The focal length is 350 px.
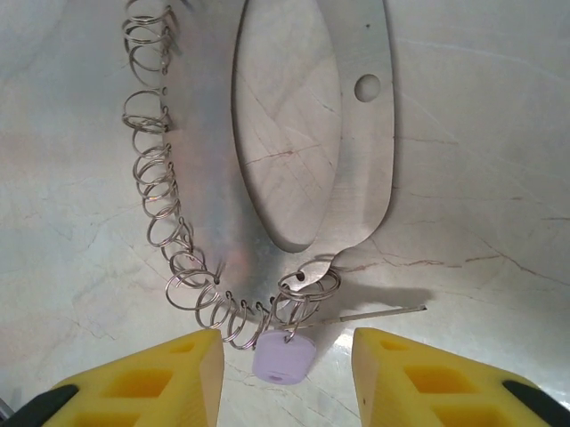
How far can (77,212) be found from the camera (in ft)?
0.834

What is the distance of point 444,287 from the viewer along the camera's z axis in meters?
0.114

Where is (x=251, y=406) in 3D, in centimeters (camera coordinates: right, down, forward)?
(-1.4, 9.4, 17.1)

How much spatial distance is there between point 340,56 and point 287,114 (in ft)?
0.098

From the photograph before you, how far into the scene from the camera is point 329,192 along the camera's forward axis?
13.5 cm

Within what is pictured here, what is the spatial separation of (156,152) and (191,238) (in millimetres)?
53

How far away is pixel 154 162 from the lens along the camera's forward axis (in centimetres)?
19.6

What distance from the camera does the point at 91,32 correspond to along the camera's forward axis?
0.219 meters

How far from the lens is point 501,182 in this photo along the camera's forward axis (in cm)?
10.2

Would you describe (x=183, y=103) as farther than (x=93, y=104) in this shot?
No

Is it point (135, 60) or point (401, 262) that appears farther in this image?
point (135, 60)

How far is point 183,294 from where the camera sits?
0.635ft

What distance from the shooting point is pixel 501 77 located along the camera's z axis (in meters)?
0.100

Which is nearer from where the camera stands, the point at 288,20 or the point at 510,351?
the point at 510,351

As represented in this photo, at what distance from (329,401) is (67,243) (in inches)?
9.08

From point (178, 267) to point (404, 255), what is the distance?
124mm

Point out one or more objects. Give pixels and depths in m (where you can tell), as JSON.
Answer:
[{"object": "key", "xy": [283, 358], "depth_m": 0.136}, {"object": "table", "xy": [481, 178], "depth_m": 0.105}, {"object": "keyring", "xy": [365, 133]}]

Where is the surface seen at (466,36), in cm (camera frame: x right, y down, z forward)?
(5.5, -5.3, 10.4)
